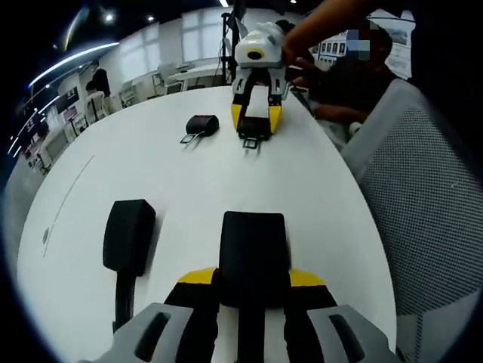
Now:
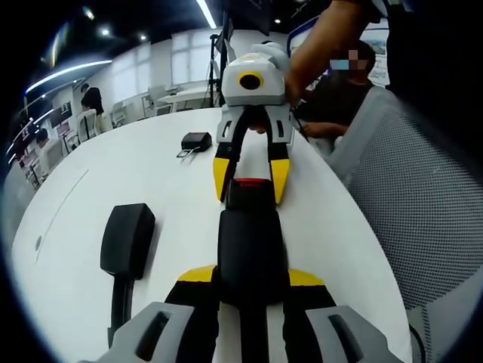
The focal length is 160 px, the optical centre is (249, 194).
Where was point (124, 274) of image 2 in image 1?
[125, 270]
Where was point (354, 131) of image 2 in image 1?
[373, 122]
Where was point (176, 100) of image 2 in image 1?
[187, 77]
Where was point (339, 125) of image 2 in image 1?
[353, 110]
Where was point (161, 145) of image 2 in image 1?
[166, 128]
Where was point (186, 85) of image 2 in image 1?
[197, 62]
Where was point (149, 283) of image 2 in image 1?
[150, 281]
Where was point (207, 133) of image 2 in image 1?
[213, 116]
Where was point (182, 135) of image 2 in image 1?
[187, 119]
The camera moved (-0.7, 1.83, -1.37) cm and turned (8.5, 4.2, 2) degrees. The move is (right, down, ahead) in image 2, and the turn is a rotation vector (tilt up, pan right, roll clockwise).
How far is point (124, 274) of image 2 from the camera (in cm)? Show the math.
Same point in image 1: (125, 270)
Lens distortion: too large to triangulate
Depth ~ 9.0 cm
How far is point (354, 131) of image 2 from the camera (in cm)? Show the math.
Same point in image 1: (373, 122)
Lens distortion: too large to triangulate
Depth ~ 21.5 cm
